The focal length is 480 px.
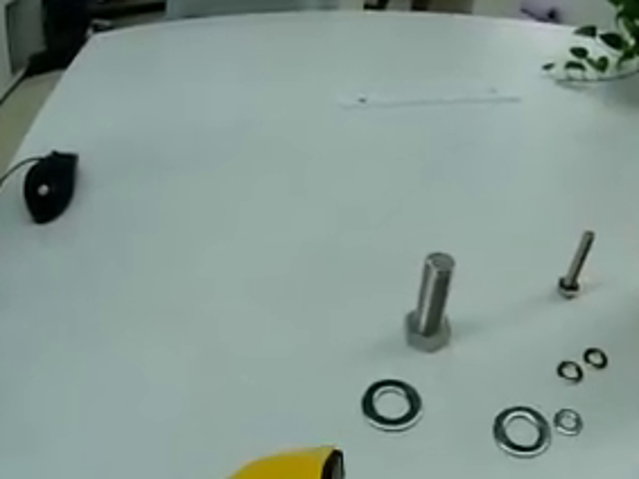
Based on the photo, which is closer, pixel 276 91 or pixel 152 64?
pixel 276 91

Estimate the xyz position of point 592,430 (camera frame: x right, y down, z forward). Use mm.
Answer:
(166, 125, 250)

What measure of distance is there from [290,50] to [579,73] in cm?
57.3

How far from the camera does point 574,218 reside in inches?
17.12

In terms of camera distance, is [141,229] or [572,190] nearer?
[141,229]

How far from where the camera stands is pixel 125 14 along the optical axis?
3906mm

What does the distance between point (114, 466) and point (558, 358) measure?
306 mm

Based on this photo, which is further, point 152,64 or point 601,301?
point 152,64

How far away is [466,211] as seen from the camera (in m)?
0.440

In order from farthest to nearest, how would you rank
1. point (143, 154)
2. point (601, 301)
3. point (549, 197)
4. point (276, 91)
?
1. point (276, 91)
2. point (143, 154)
3. point (549, 197)
4. point (601, 301)

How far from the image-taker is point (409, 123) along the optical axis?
23.37 inches

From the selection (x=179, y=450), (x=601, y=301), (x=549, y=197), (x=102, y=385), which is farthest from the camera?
(x=549, y=197)

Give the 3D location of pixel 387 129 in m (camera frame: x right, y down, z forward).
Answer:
(0.080, -0.135, 0.576)

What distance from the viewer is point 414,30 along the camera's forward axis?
3.310ft

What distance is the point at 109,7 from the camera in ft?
12.586

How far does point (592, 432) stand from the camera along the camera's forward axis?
248mm

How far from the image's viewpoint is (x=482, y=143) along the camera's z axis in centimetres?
55.8

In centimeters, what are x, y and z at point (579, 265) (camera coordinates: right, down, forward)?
(19.8, 2.0, 32.8)

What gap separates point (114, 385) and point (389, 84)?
0.584 meters

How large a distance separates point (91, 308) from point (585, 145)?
2.036 ft

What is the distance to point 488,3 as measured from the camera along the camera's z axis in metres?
2.598

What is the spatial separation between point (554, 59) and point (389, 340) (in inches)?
35.41

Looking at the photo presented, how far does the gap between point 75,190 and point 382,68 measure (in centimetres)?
52.6
